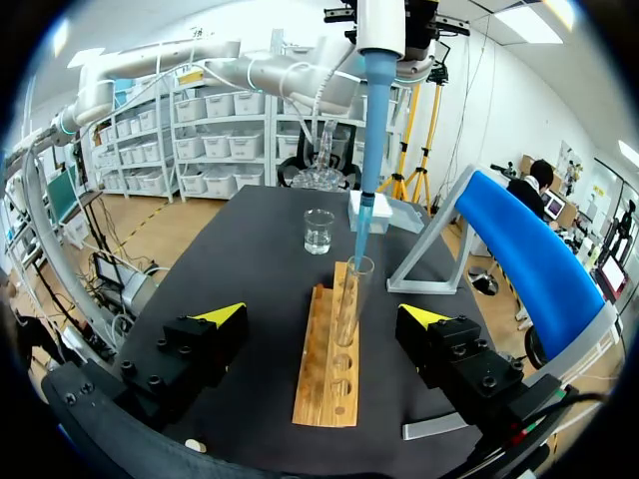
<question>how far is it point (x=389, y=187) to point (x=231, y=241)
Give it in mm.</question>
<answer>1731</answer>
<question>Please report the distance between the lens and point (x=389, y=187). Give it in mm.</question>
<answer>1911</answer>
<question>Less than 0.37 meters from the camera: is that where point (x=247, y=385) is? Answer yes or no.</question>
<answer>Yes</answer>
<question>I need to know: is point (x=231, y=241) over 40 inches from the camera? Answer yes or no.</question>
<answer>No</answer>
